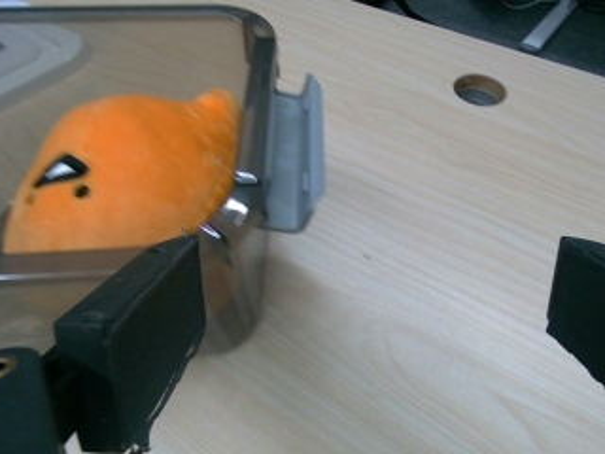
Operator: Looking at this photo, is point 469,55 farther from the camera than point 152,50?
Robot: yes
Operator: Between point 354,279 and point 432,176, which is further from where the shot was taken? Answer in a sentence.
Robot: Of point 432,176 and point 354,279, the more remote from the camera is point 432,176.
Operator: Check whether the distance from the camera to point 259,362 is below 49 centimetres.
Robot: yes
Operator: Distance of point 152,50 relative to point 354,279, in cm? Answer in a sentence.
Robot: The distance of point 354,279 from point 152,50 is about 18.1 centimetres.
